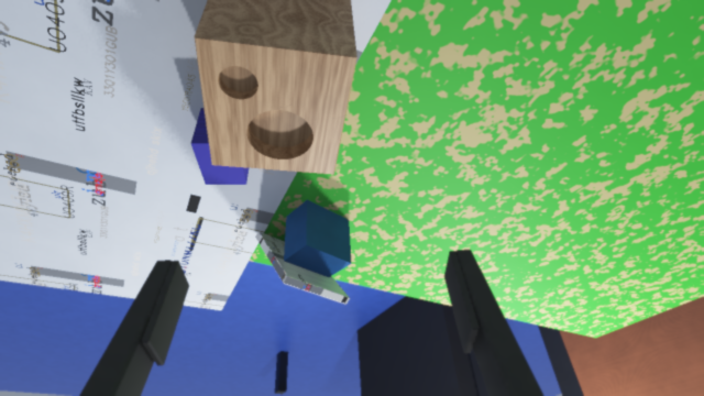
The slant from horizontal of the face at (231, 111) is 0 deg.
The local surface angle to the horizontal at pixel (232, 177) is 0 deg.
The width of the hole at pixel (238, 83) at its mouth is 19 mm.
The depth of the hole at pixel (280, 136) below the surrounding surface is 11 mm.
